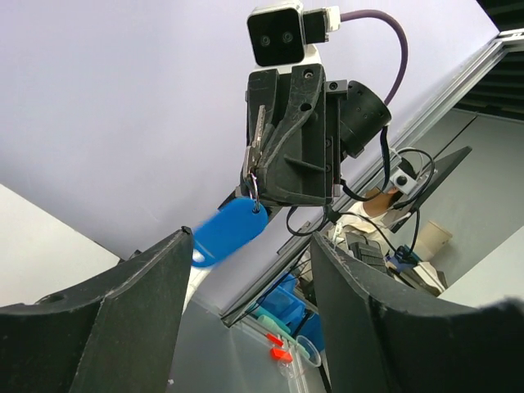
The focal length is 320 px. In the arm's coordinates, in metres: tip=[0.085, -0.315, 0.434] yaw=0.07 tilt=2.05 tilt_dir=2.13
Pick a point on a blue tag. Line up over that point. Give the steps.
Blue tag: at (229, 232)
Going straight down, the gripper lands at: (249, 237)
Gap right in the picture ≈ -0.009 m
Gap up in the picture ≈ 0.003 m
Picture right, in the arm's axes = (cos(yaw), sin(yaw)) = (cos(0.07), sin(0.07)) = (0.998, 0.070)
Picture up, in the arm's axes = (-sin(yaw), cos(yaw)) = (-0.070, 0.998)
Move = gap right × picture right + gap up × picture up = -0.009 × (0.998, 0.070) + 0.003 × (-0.070, 0.998) = (-0.009, 0.002) m
New position = tip + move = (0.085, -0.315) + (-0.009, 0.002) = (0.076, -0.313) m
Distance to move = √((-0.009)² + 0.002²) = 0.009 m
Lined up before moving (within 0.02 m)? 0.009 < 0.02, so yes
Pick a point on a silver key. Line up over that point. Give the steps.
Silver key: at (258, 135)
Going straight down, the gripper lands at: (249, 237)
Gap right in the picture ≈ -0.029 m (measured parallel to the ground, though from here the point appears right of the landing spot)
Gap up in the picture ≈ 0.047 m
Picture right, in the arm's axes = (cos(yaw), sin(yaw)) = (cos(0.07), sin(0.07)) = (0.998, 0.070)
Picture up, in the arm's axes = (-sin(yaw), cos(yaw)) = (-0.070, 0.998)
Move = gap right × picture right + gap up × picture up = -0.029 × (0.998, 0.070) + 0.047 × (-0.070, 0.998) = (-0.032, 0.045) m
New position = tip + move = (0.085, -0.315) + (-0.032, 0.045) = (0.053, -0.270) m
Distance to move = √((-0.032)² + 0.045²) = 0.055 m
Lined up before moving (within 0.02 m)? 0.055 ≥ 0.02, so no
